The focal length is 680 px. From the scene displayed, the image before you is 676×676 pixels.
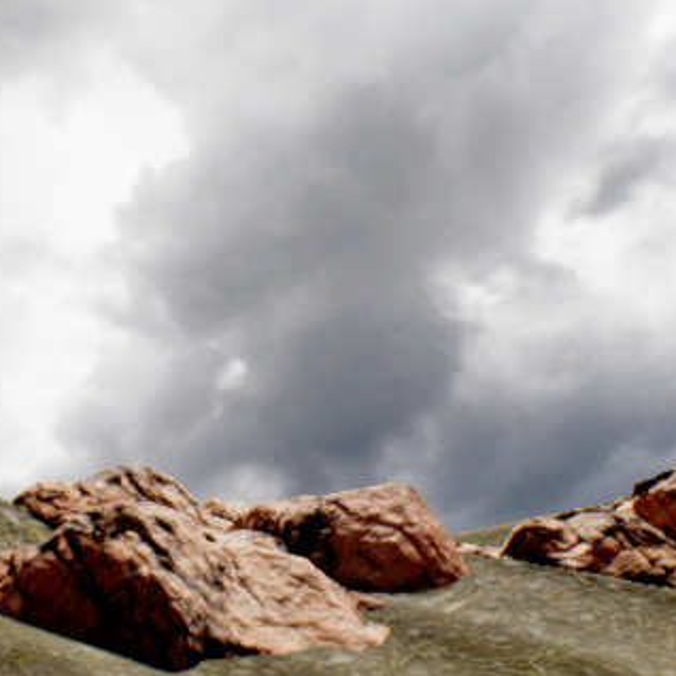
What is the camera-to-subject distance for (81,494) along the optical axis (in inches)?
2061

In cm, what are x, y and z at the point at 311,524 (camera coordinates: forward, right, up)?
(3923, -202, -994)

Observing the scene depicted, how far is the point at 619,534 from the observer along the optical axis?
45632 millimetres

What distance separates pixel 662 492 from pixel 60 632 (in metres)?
44.5

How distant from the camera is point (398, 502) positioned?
40.1 m

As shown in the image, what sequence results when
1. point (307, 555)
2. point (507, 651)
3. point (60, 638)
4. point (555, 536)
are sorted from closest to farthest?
point (60, 638)
point (507, 651)
point (307, 555)
point (555, 536)

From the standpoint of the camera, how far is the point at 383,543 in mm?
37425

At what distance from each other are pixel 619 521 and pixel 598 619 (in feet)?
59.1

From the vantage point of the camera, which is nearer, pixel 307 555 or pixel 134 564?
pixel 134 564

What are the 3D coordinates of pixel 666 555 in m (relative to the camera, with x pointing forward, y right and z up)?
(39.79, 15.91, -10.62)

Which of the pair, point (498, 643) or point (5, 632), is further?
point (498, 643)

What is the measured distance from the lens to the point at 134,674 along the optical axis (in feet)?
77.9

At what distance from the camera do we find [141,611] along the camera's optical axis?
27.5 metres

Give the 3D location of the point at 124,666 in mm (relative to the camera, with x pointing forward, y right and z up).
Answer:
(24411, -7765, -11321)

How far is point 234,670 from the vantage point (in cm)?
2609

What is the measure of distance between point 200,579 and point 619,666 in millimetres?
15867

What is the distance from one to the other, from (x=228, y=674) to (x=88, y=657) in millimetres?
5048

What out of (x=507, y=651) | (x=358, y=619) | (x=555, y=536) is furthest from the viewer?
(x=555, y=536)

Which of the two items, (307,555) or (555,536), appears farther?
(555,536)

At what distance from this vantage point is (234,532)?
37.8m

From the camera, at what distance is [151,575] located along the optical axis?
28.8m

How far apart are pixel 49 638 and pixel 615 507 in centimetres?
4805

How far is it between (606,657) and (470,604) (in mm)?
6915
